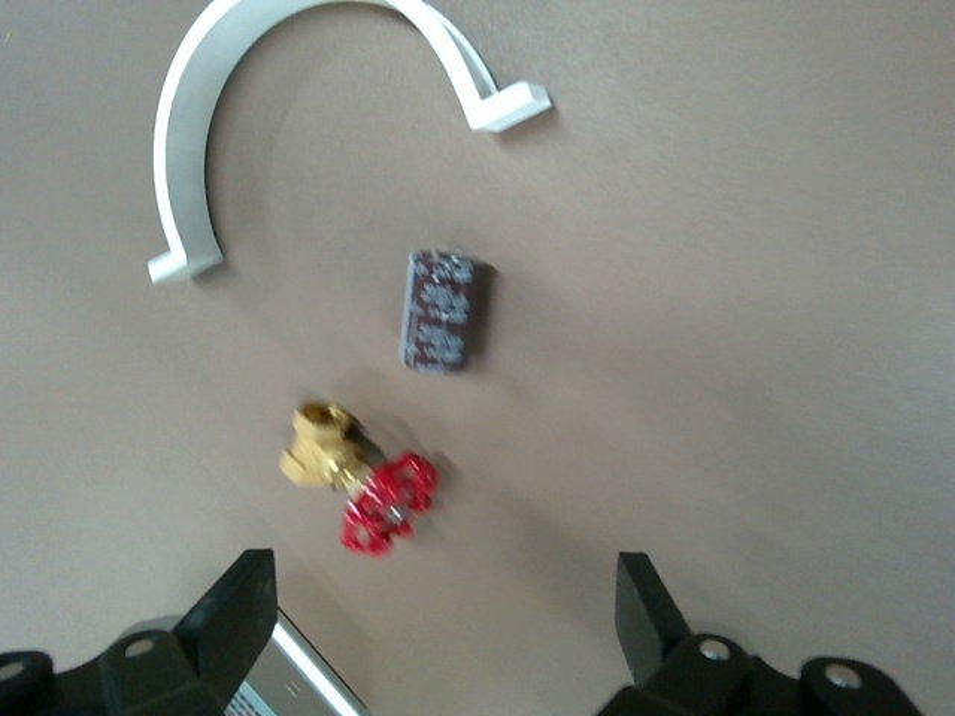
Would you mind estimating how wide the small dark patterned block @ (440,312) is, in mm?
27
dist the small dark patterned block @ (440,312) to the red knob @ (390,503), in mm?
83
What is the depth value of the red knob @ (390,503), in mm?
243
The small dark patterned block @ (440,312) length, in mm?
47
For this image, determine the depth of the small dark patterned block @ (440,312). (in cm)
22.9
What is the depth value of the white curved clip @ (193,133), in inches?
10.4
